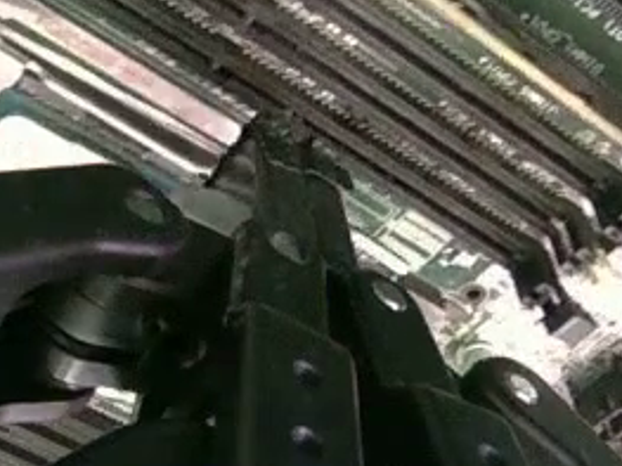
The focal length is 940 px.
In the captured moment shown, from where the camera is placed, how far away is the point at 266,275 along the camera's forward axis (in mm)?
110

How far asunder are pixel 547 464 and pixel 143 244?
0.052 meters

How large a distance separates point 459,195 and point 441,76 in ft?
0.085

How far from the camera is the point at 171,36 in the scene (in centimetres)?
15.6

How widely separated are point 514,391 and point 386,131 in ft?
0.211

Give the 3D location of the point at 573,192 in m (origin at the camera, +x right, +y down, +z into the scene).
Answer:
(0.047, -0.007, 0.177)

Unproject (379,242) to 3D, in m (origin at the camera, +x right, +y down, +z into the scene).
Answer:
(0.013, 0.002, 0.186)

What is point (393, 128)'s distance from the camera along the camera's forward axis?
168 millimetres

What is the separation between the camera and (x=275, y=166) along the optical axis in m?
0.140

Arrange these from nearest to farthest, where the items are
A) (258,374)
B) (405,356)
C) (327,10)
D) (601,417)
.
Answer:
(258,374)
(405,356)
(327,10)
(601,417)

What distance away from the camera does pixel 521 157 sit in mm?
173

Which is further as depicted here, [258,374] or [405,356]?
[405,356]

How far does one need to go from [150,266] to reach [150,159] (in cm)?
6.8

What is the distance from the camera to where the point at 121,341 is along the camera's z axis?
0.107 m

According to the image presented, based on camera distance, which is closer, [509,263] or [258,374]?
[258,374]

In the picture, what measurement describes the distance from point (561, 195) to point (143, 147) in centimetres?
7.7

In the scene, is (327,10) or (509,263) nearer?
(327,10)

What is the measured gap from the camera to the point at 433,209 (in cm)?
17.8

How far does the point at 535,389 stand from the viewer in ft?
0.400

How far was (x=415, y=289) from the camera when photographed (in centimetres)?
19.2

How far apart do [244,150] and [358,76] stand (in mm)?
26

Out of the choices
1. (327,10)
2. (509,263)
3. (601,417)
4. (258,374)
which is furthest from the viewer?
(601,417)

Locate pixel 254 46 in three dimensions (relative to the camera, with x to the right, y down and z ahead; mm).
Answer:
(-10, -32, 160)
